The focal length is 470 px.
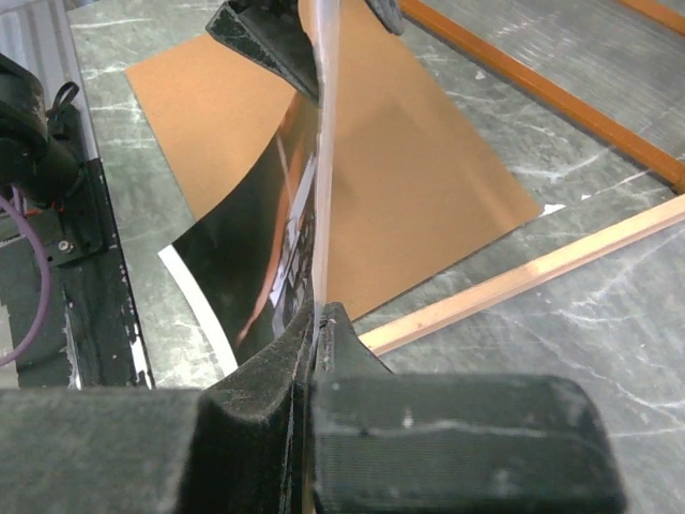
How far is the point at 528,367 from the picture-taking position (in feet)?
1.349

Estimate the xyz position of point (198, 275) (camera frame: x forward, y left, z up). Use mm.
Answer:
(461, 143, -19)

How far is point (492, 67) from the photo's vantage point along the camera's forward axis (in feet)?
1.731

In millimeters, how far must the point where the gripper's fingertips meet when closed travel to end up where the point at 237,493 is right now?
104

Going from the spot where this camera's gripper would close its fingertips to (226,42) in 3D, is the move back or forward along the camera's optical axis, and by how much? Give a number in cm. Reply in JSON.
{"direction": "forward", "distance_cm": 11.6}

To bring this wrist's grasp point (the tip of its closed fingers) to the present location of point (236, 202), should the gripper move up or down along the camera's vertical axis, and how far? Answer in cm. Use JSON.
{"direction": "up", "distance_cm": 7.5}

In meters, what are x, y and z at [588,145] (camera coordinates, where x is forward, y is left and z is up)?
(0.487, -0.259, 0.118)

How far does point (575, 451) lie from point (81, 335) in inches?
19.53

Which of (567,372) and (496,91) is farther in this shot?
(496,91)

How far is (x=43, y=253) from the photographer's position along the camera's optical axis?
456 millimetres

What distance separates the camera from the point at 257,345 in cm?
43.1

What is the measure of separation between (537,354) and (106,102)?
0.547 meters

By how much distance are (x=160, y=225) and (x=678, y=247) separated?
51.5 centimetres

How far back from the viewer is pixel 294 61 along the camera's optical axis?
0.266m

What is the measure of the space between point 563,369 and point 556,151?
0.743 ft

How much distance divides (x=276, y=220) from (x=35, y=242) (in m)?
0.239

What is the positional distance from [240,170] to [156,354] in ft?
0.676

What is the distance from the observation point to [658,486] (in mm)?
372

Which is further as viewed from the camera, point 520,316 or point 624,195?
point 624,195

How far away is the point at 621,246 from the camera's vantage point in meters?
0.444

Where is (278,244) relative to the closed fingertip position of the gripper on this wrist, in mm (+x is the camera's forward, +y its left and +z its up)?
(317, 58, 30)

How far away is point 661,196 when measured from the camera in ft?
1.514

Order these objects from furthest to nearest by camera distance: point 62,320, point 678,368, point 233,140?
point 233,140 > point 62,320 > point 678,368

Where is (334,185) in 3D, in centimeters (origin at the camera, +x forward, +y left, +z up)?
(48.7, 0.9, 7.5)

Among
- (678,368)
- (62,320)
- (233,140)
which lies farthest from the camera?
(233,140)

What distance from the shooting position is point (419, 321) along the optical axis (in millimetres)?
419

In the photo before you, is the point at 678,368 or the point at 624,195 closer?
the point at 678,368
